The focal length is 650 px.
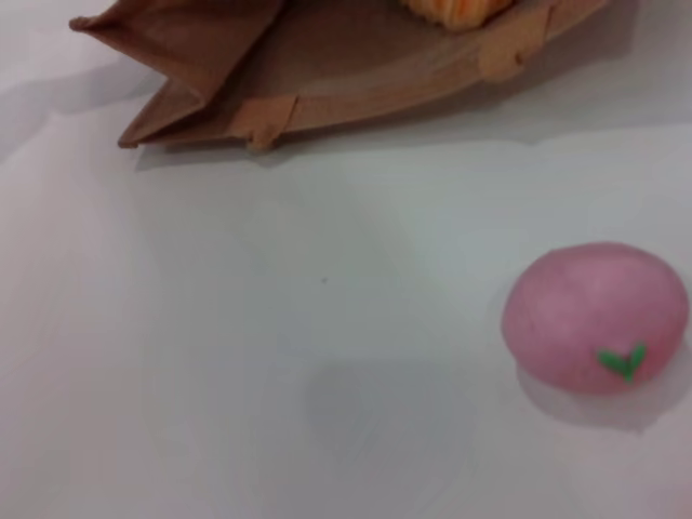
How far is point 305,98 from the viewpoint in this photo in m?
0.368

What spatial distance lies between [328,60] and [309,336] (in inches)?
6.58

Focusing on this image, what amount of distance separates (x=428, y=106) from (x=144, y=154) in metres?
0.177

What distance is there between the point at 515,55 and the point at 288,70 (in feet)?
0.460

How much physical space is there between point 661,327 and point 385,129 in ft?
0.585

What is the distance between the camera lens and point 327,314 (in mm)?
311

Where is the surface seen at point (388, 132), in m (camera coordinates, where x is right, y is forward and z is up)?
(0.019, 0.347, 0.068)

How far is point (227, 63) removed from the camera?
37.4 cm

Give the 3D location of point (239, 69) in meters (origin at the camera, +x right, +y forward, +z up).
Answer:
(-0.068, 0.394, 0.115)

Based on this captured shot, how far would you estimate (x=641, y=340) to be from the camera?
0.222 metres

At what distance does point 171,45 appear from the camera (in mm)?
357

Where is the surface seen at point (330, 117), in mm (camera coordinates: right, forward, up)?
(-12, 352, 77)

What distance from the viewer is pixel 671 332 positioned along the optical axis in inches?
8.89

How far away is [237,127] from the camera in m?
0.373

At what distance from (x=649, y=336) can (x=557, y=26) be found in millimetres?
149

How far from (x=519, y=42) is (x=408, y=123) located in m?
0.070

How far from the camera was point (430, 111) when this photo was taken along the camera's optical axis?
1.129 ft

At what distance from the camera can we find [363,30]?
38.0cm
